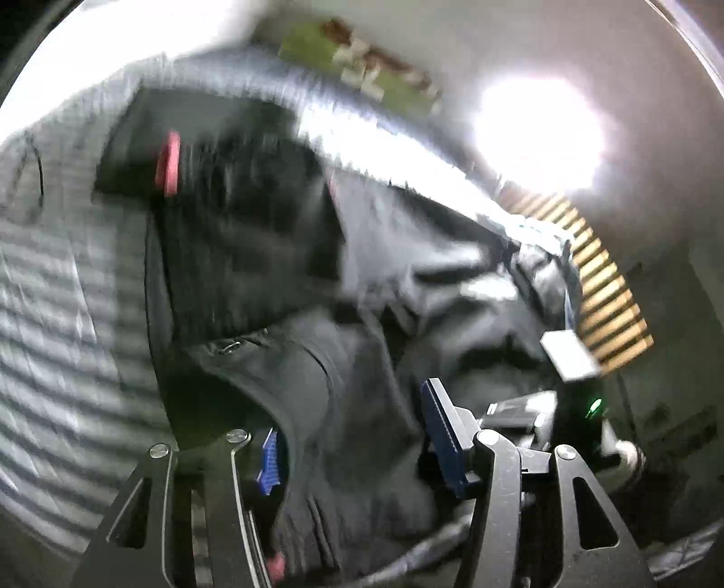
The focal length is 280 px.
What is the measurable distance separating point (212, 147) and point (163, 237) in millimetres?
134

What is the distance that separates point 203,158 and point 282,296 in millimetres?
193

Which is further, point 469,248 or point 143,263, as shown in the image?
point 469,248

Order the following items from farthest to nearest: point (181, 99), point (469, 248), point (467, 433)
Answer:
point (469, 248)
point (181, 99)
point (467, 433)

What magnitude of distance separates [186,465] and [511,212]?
4.248ft

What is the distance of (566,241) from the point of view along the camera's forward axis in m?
0.74

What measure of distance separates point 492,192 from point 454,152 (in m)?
0.30

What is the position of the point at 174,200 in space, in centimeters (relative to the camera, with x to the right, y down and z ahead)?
(-19.4, -11.0, 22.6)

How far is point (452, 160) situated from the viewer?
1081 millimetres

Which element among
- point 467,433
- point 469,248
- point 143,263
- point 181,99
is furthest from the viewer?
point 469,248

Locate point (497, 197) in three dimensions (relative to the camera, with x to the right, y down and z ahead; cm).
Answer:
(60.6, -50.4, 110.8)

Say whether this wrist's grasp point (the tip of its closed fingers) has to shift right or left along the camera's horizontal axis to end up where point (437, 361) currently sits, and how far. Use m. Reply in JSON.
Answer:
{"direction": "right", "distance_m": 0.080}

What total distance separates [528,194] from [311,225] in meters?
1.12

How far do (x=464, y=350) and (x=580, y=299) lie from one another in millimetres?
751

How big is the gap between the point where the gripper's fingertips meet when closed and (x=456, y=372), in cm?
19.8

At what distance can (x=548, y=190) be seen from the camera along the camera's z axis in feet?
3.08

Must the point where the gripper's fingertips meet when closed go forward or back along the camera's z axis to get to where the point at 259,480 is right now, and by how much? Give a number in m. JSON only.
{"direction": "back", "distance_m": 0.068}

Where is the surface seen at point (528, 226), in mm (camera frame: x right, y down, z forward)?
(518, -257, 749)

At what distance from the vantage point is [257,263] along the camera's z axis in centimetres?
24.7

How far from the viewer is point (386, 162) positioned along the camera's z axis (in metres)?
0.62

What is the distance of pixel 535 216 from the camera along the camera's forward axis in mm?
980

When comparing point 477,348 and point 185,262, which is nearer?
point 185,262

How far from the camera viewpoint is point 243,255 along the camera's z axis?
9.56 inches

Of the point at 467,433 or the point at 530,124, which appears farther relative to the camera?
the point at 530,124

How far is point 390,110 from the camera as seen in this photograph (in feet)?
3.48

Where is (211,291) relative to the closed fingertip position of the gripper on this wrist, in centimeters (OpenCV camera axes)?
(-12.8, -4.9, 8.3)

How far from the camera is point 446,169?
0.92 meters
